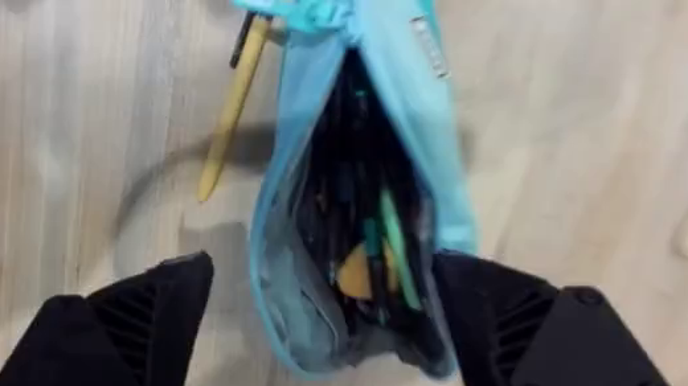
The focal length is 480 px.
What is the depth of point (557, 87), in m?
0.298
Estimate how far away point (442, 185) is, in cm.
22.2
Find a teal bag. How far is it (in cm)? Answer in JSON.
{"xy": [383, 31], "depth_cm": 20.1}
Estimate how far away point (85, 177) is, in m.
0.306
